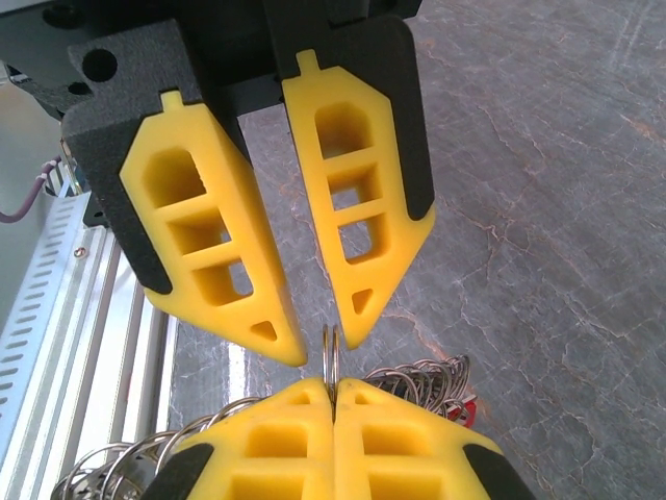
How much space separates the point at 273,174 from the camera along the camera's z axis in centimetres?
37.8

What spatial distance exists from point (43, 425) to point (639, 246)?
16.51 inches

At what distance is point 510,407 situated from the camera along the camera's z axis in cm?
22.8

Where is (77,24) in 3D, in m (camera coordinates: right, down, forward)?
(-0.048, -0.041, 0.074)

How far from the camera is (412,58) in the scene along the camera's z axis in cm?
7.9

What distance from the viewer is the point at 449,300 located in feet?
0.90

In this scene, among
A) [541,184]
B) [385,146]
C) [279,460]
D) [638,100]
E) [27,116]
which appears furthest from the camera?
[27,116]

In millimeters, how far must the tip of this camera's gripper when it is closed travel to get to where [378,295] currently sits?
26

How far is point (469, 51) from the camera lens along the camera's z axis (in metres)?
0.44

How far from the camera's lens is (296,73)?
7.7cm

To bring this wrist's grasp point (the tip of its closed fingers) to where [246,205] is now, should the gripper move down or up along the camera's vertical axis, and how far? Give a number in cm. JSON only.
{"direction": "up", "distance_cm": 4.4}

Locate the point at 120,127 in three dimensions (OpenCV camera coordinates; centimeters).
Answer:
(-4.1, -2.2, 7.6)

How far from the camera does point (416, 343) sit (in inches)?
10.21

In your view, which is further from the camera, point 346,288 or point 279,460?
point 346,288

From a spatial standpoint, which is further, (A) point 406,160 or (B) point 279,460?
(A) point 406,160

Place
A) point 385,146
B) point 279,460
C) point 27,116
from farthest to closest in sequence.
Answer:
1. point 27,116
2. point 385,146
3. point 279,460

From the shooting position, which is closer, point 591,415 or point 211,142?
point 211,142

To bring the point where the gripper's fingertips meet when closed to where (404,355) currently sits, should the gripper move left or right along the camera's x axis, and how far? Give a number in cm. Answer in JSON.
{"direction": "right", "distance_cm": 4.2}

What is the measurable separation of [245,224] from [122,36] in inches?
1.63

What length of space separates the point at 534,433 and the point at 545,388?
27 millimetres

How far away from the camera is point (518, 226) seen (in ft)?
0.97

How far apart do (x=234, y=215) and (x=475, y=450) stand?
0.199ft

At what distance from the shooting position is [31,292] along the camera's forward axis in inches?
13.56

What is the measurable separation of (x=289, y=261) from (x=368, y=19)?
0.25 metres

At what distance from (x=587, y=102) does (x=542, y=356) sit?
0.25 meters

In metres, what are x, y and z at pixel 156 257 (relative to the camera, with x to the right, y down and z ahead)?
(-0.037, 0.002, 0.084)

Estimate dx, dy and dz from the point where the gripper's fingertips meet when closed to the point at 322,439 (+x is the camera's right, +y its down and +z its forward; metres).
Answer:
(-0.003, -0.004, -0.028)
